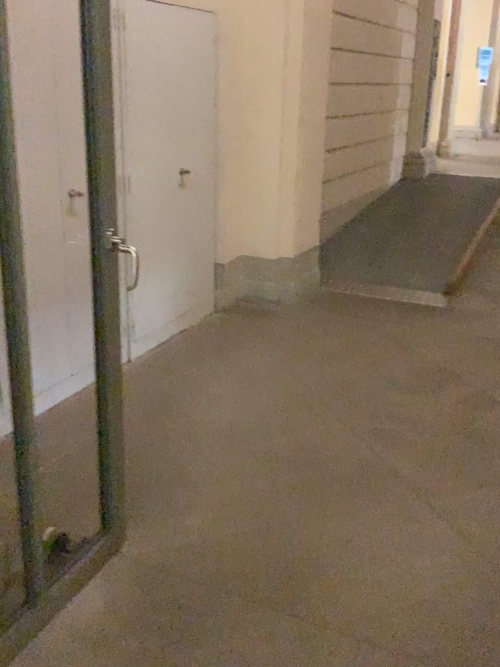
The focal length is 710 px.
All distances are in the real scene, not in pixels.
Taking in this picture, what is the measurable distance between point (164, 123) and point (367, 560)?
99.8 inches

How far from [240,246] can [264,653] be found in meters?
3.26

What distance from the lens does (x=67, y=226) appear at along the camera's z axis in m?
1.91

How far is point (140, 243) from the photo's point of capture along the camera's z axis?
12.4 ft

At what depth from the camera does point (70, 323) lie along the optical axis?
2.00 metres

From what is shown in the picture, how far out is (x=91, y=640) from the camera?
200cm

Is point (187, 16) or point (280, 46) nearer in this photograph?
point (187, 16)

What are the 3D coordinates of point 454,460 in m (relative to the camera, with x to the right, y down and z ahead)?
(0.84, 0.52, 2.99)

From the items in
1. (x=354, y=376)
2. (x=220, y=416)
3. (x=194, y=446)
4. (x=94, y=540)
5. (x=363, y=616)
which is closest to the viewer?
(x=363, y=616)

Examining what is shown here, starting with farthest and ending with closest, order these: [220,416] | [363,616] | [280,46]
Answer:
[280,46], [220,416], [363,616]

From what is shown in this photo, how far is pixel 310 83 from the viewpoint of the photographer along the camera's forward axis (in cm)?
457

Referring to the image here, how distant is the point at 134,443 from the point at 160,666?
1.22 metres

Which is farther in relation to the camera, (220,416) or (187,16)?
(187,16)

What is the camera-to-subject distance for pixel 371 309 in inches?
193

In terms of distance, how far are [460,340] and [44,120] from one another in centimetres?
324

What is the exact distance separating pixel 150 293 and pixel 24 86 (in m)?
2.38

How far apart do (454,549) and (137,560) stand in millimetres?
1050

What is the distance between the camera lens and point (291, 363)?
3955 mm

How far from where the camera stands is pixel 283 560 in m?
2.36

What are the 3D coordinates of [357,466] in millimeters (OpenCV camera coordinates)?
(435, 539, 2931)

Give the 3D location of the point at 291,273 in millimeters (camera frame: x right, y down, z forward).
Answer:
(283, -416, 4933)

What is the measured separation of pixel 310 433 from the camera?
319 centimetres
